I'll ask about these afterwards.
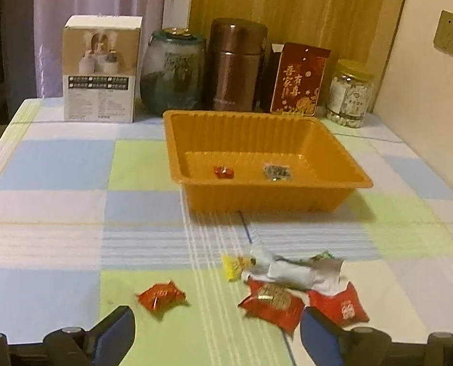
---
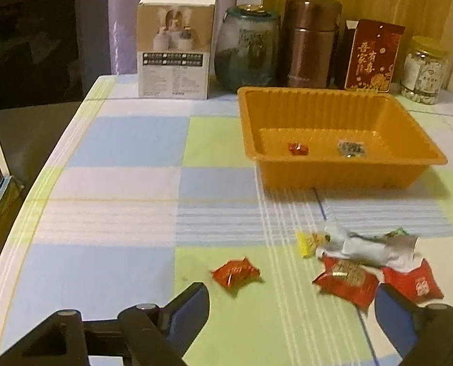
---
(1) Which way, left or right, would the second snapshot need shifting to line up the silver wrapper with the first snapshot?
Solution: Left.
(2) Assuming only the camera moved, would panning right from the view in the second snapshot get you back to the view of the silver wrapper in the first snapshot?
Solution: Yes.
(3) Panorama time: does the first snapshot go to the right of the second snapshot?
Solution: Yes.
